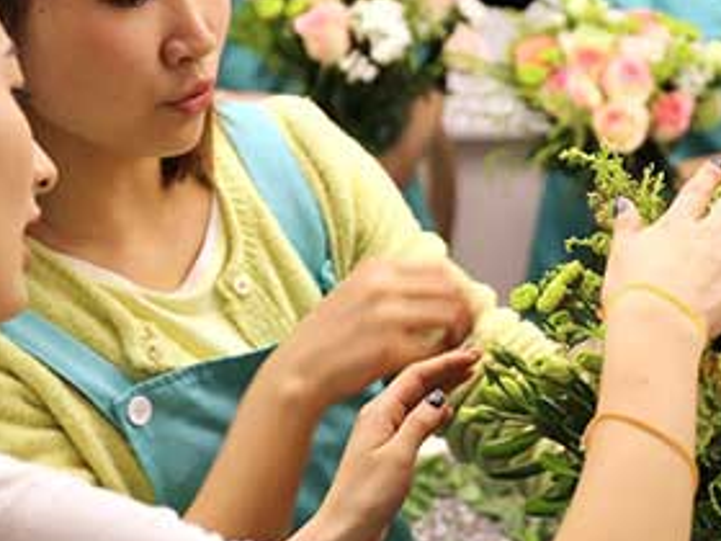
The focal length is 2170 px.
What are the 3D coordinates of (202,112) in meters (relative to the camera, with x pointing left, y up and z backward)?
(0.11, 0.12, -1.60)

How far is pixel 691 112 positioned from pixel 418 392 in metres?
1.25

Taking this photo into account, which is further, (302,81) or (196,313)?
(302,81)

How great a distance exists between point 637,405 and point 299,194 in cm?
66

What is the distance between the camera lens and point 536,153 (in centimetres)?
264

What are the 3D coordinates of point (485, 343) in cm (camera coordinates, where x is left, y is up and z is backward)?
(-9, -5, -155)

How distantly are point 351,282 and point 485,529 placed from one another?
1029mm

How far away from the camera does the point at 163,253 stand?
166 cm

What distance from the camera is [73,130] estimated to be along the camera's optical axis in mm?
1598

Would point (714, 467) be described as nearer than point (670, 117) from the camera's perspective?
Yes

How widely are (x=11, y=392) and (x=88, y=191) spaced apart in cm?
18

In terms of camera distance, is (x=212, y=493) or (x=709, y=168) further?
(x=212, y=493)

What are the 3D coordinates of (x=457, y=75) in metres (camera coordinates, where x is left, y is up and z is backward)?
(-0.16, 0.32, -3.60)

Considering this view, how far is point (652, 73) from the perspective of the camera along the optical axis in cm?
262

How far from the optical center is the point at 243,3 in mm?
2737

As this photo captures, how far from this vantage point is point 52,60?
5.10 feet

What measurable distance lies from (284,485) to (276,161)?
12.4 inches

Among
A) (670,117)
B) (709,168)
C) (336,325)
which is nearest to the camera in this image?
(709,168)

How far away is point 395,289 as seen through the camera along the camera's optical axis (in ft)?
4.99

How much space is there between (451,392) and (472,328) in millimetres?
78

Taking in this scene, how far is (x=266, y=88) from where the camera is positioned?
9.23ft

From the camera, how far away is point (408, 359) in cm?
153

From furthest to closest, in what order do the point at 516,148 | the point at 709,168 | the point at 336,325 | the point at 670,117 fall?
the point at 516,148, the point at 670,117, the point at 336,325, the point at 709,168
